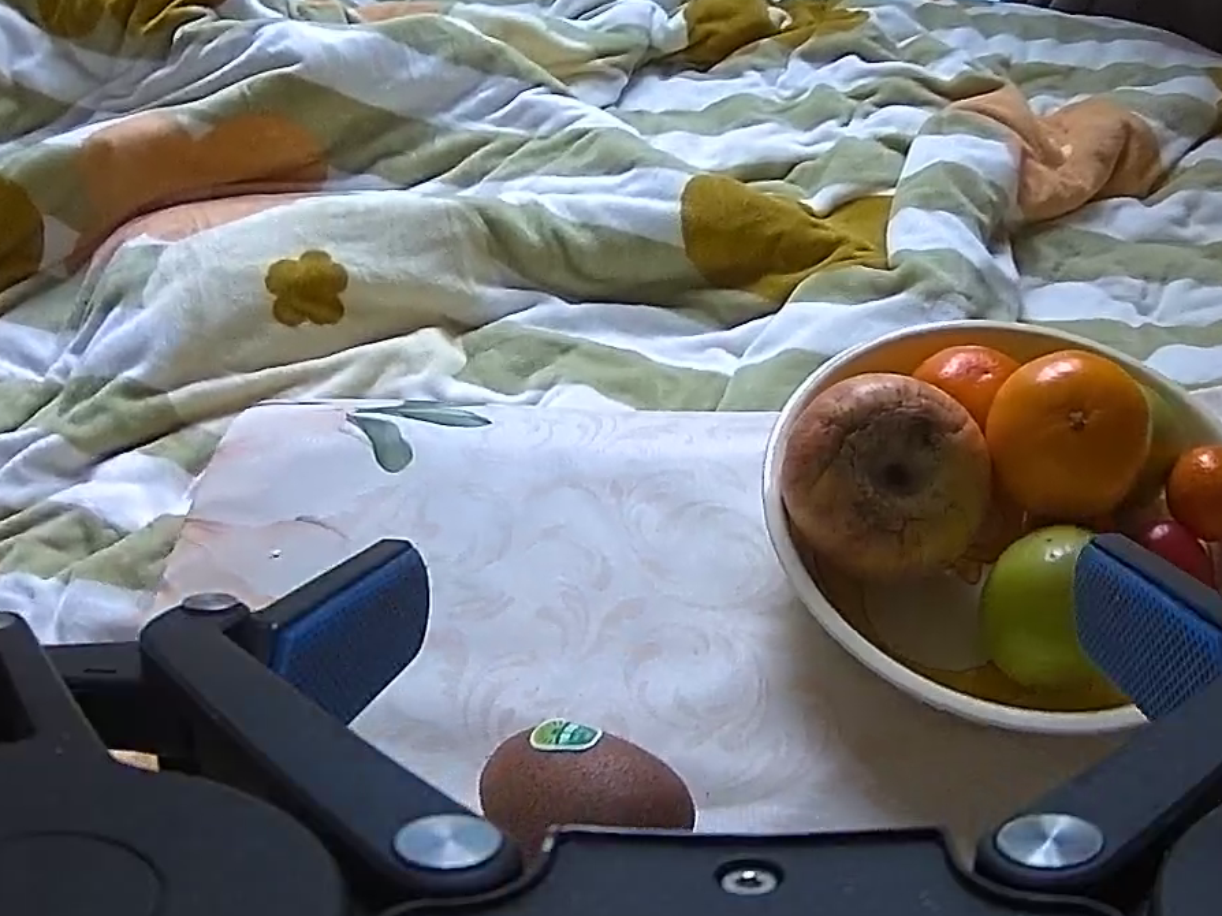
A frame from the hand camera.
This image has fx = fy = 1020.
Q1. How wide does the hand have to open to take the brownish fruit at pixel column 880, row 462? Roughly is fine.
A1. ~7 centimeters

Q2. I need the actual distance from the brownish fruit at pixel column 880, row 462 to the green apple at pixel column 1024, row 611, not the on-screen one. Roughly is fine.
A2. ~7 centimeters

